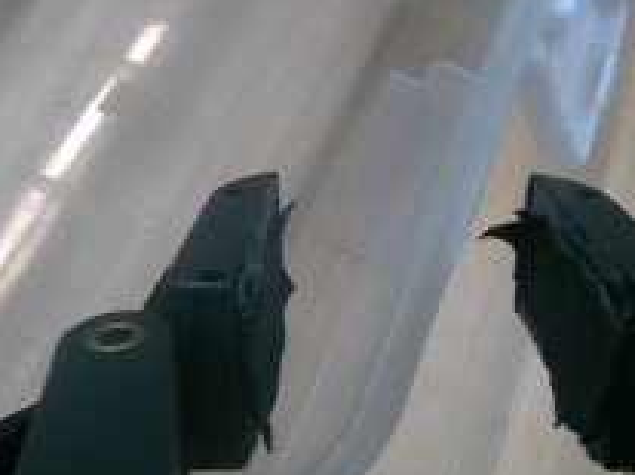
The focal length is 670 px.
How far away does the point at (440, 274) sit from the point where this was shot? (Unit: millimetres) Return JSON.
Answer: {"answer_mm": 118}
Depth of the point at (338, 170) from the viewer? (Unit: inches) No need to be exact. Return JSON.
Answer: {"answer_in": 9}
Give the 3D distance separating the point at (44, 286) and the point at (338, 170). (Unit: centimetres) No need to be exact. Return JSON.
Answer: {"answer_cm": 10}
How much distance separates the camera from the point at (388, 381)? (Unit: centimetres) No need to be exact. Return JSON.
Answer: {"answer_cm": 21}
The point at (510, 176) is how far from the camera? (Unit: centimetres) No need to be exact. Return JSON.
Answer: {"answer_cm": 24}
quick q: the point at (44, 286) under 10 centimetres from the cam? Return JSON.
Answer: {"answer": false}
